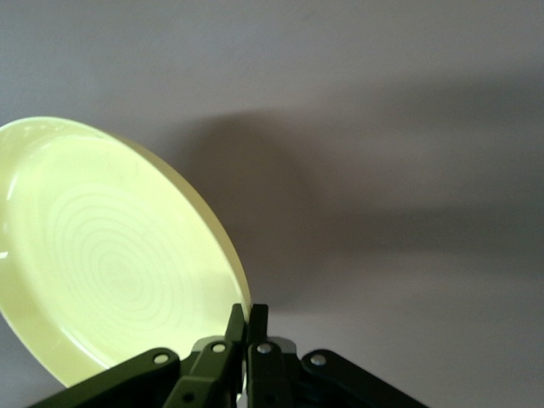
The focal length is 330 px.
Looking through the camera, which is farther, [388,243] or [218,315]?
[388,243]

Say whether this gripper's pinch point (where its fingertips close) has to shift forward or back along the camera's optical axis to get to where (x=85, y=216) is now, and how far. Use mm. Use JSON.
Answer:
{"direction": "forward", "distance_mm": 19}

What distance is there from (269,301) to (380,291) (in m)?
0.10

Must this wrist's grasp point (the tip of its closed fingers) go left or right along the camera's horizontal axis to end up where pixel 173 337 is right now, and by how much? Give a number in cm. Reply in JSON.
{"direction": "left", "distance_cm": 4.9}

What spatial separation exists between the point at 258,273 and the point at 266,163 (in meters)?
0.11

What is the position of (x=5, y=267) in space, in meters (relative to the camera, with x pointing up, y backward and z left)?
(-0.039, -0.205, 0.169)

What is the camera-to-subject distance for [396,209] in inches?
9.94

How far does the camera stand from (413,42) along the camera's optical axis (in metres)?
0.21

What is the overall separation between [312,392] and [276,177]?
17.8 cm

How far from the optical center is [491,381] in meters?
0.30

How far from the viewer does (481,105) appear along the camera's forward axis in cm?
21.2

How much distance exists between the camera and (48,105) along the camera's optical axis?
0.28 meters

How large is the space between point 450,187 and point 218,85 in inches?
7.29

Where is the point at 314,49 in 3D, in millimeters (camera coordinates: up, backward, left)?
(105, -220, -27)

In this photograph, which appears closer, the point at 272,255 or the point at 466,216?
the point at 466,216

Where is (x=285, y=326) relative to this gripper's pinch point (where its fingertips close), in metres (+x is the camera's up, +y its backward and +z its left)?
(-0.061, -0.161, -0.022)

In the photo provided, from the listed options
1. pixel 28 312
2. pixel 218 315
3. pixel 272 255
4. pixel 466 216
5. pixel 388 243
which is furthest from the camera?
pixel 272 255

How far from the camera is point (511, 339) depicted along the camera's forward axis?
0.28 m

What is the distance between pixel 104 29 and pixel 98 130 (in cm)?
15.9

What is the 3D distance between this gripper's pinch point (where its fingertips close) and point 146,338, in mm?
84

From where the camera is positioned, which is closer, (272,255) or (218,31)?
(218,31)

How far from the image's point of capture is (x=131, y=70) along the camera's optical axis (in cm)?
25.4

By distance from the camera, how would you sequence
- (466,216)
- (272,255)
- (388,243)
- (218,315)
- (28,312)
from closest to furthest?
(218,315) → (28,312) → (466,216) → (388,243) → (272,255)

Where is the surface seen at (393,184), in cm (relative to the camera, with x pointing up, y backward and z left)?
(1.5, -24.5, -9.0)

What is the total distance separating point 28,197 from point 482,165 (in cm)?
29.0

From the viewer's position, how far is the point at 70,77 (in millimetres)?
268

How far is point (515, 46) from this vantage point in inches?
7.69
